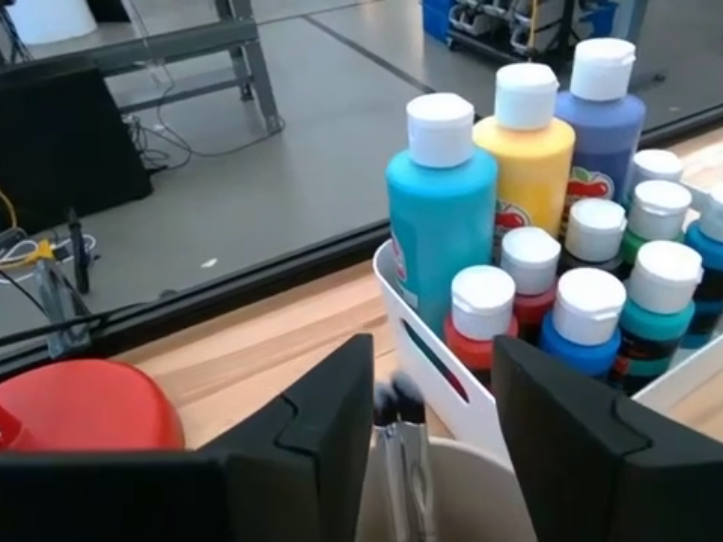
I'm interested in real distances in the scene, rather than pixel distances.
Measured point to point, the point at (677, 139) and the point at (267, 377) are 18.2 inches apart.
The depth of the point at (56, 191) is 79.7 inches.
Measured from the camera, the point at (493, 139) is 8.8 inches away.
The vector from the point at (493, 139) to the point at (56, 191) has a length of 87.6 inches.
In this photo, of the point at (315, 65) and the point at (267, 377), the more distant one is the point at (315, 65).
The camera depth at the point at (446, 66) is 121.8 inches.
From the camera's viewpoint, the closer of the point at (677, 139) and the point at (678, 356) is the point at (678, 356).
